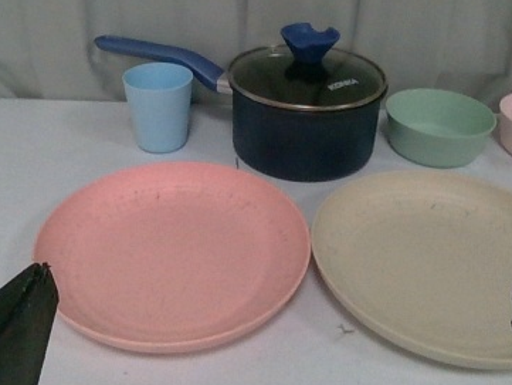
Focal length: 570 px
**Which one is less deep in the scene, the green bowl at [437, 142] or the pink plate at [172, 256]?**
The pink plate is nearer.

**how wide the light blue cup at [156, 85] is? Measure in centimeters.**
Best guess: 6.2 cm.

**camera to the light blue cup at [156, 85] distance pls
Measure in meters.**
About 0.649 m from the camera.

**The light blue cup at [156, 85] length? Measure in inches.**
Probably 4.0 in.

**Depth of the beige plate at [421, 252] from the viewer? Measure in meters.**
Its depth is about 0.486 m.

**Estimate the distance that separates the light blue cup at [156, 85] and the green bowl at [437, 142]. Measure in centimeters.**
Somewhere around 31.3 cm.

